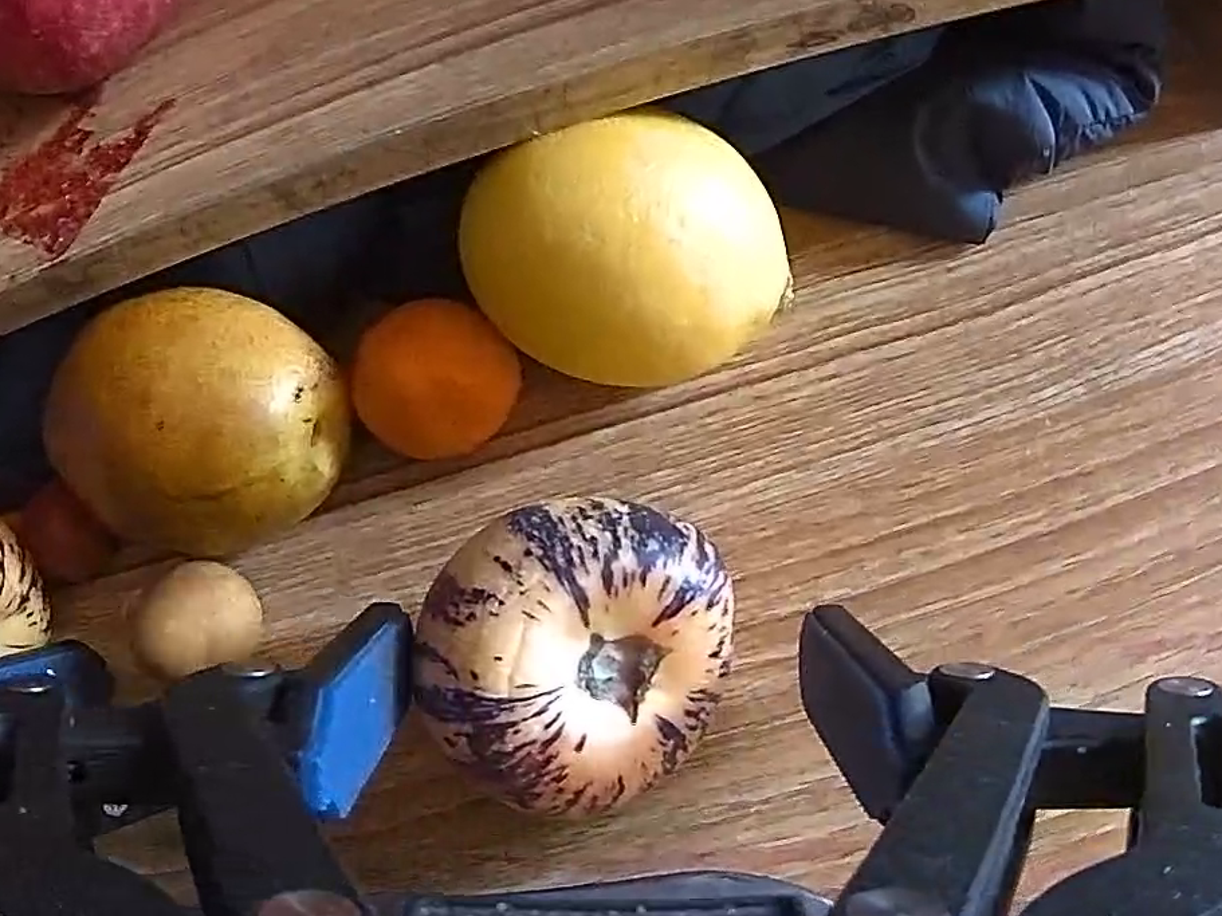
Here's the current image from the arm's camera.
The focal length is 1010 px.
**Question:** Width across the orange at (x=432, y=365), please.
**Answer:** 32 mm

**Question:** Any idea how far the red stain at (x=44, y=196) is from the orange at (x=432, y=365)?
**Answer:** 92 mm

**Question:** Say the depth of the red stain at (x=44, y=196).
**Answer:** 185 mm

